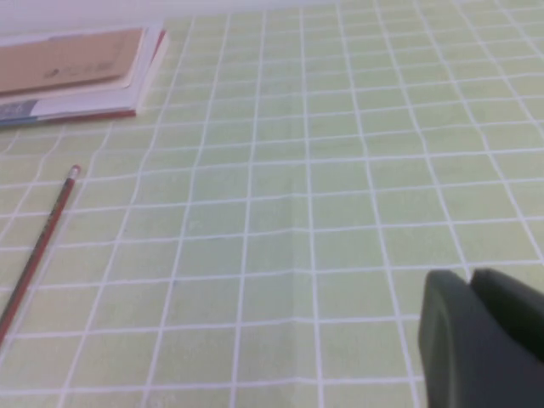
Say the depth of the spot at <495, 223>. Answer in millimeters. 355 mm
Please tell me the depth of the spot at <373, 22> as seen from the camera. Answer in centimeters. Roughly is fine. 63 cm
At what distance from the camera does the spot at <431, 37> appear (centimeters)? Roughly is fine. 58 cm
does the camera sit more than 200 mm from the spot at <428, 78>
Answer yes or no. Yes
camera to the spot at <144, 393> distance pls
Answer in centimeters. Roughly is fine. 29 cm
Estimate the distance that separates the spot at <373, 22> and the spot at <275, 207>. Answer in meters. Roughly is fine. 0.35 m
